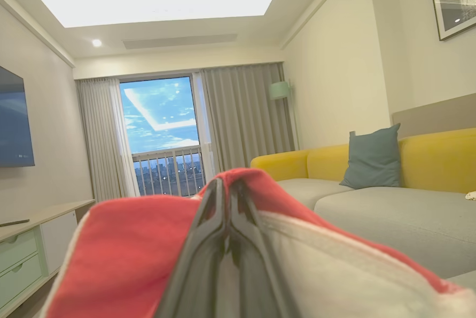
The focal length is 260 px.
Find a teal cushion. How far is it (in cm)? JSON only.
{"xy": [372, 171], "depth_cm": 177.6}
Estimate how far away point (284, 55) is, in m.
3.942
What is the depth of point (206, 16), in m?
3.018
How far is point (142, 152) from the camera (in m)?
3.749
